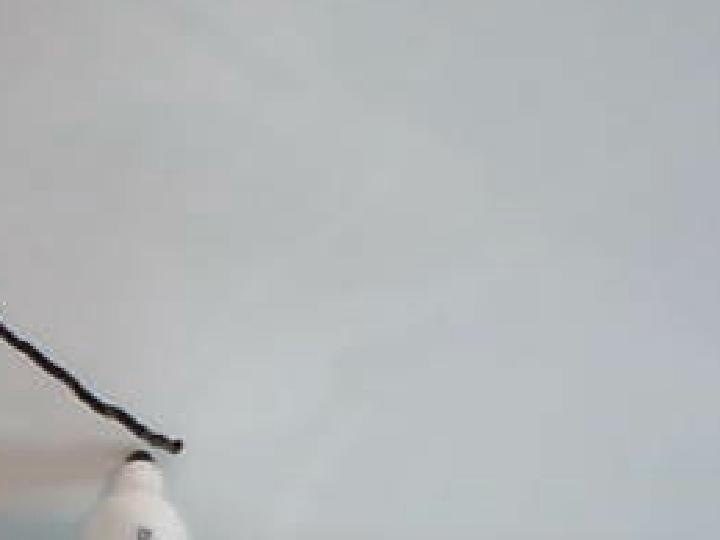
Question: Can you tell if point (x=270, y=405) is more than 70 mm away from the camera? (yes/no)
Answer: yes

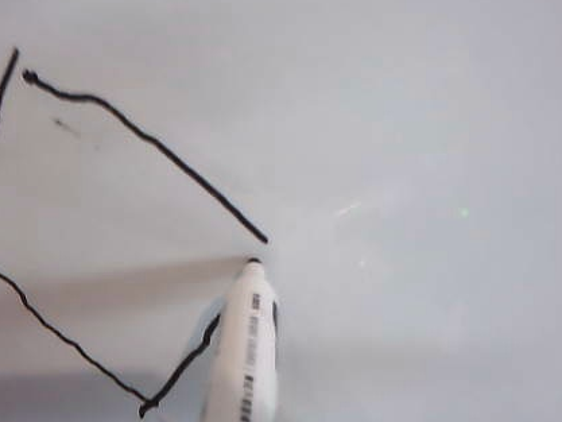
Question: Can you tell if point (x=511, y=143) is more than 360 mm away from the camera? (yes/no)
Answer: no

